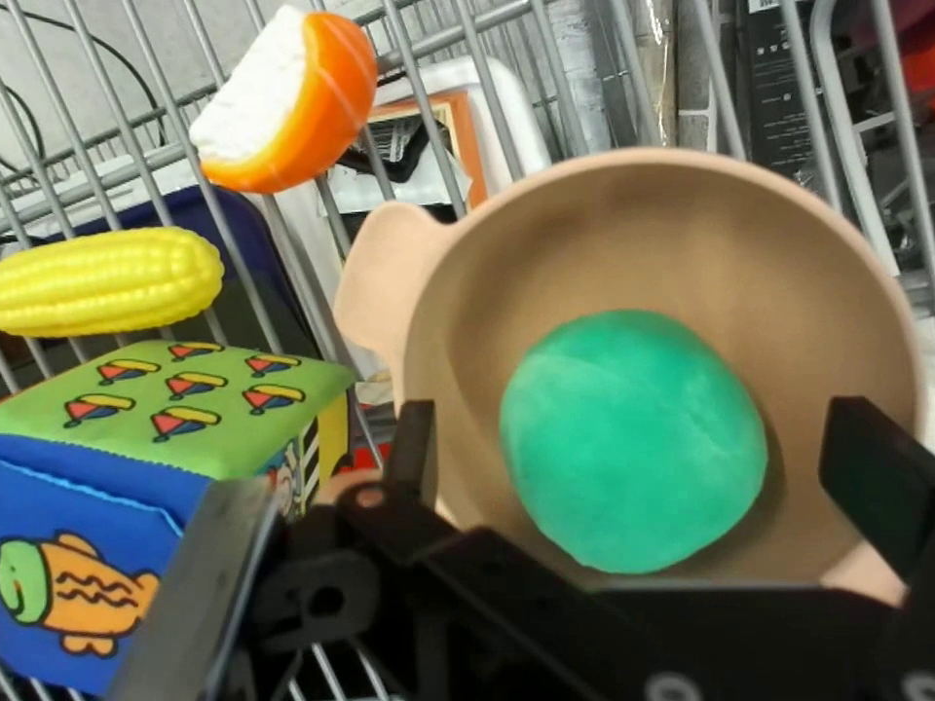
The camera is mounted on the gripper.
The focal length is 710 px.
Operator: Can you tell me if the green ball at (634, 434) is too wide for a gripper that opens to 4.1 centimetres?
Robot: Yes
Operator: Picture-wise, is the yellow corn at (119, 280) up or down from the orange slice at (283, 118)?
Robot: Down
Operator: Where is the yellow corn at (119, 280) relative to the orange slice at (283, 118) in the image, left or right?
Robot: Left
